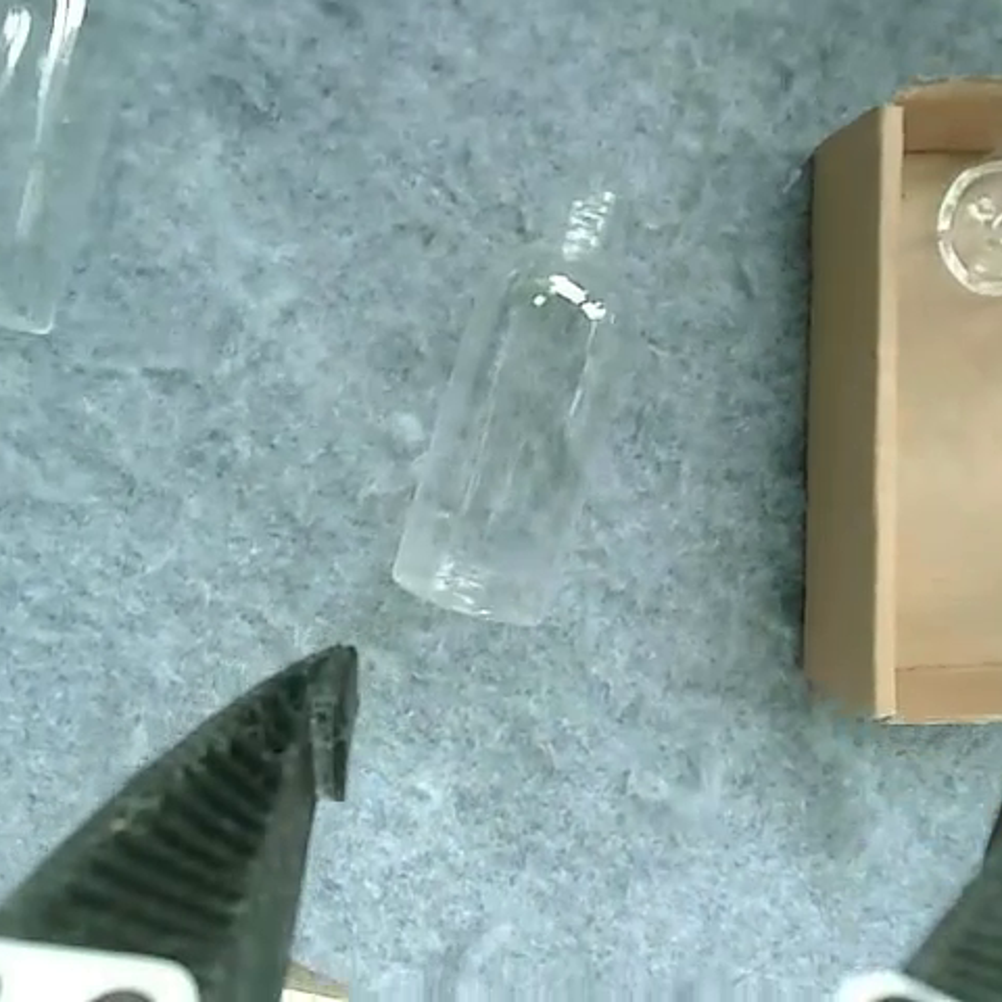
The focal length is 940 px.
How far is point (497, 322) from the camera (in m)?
0.260
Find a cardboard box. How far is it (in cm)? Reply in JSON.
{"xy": [852, 418], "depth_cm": 23.9}
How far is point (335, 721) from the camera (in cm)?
11.0
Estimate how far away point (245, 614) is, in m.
0.264
